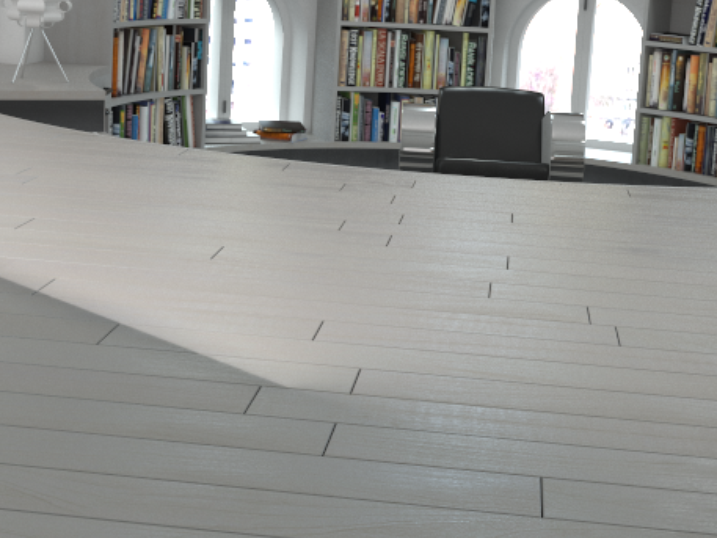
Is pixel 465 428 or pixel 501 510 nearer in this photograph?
pixel 501 510

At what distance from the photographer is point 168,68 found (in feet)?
24.6

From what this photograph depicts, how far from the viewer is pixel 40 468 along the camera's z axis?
1.77 meters

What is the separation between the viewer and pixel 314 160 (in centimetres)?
832

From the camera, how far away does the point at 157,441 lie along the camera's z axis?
188cm

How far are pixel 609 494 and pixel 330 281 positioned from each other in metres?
1.10

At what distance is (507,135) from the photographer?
656 centimetres

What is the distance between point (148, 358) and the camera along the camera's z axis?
223 centimetres

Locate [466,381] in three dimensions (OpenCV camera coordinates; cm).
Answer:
(17, 18, 220)

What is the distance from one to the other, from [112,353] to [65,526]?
656 mm

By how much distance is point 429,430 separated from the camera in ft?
6.49

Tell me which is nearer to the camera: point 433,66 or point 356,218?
point 356,218

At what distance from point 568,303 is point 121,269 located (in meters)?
0.89

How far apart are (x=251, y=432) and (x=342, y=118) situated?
652cm

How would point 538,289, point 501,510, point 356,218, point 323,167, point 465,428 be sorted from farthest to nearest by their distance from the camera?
1. point 323,167
2. point 356,218
3. point 538,289
4. point 465,428
5. point 501,510

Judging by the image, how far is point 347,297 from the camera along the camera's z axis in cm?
267

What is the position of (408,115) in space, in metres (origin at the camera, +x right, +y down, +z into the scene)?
(0.22, -0.69, 6.16)

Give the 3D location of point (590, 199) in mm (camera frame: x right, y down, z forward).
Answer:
(648, -193, 3869)

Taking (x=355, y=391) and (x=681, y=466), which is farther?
(x=355, y=391)

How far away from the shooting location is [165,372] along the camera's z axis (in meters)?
2.16

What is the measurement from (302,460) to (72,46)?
535cm

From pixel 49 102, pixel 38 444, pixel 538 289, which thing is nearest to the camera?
pixel 38 444

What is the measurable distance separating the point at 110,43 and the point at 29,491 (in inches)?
211
